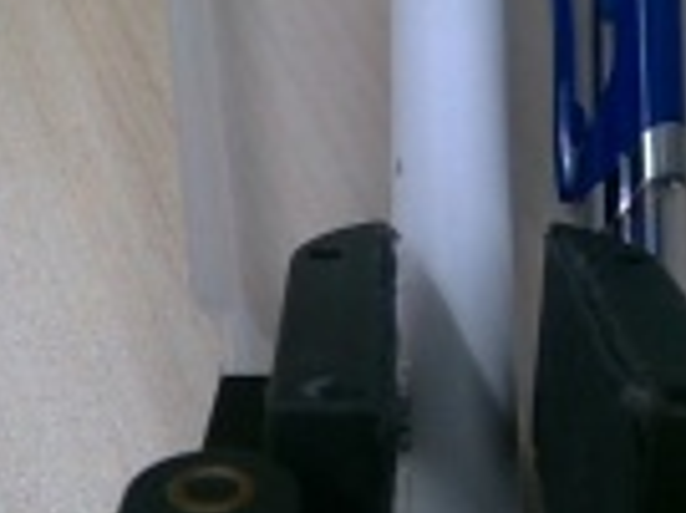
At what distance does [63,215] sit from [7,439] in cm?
2.6

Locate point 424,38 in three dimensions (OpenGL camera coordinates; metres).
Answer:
(0.007, 0.020, -0.099)

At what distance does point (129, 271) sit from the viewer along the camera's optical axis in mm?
128

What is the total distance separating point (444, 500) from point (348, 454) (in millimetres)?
18

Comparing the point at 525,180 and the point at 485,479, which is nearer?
the point at 485,479

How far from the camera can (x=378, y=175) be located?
130mm

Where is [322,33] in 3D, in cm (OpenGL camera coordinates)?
(-0.2, 2.8, -13.6)

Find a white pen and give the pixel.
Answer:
(449, 7)

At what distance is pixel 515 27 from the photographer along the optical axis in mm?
134

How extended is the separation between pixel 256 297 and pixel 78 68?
0.037 meters

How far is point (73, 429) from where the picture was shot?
0.402 ft

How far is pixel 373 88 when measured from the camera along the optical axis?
0.133 metres

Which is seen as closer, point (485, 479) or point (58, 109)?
point (485, 479)

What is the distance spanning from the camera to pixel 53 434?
12.3 centimetres

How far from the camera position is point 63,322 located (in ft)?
0.414

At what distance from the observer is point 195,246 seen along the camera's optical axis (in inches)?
5.05
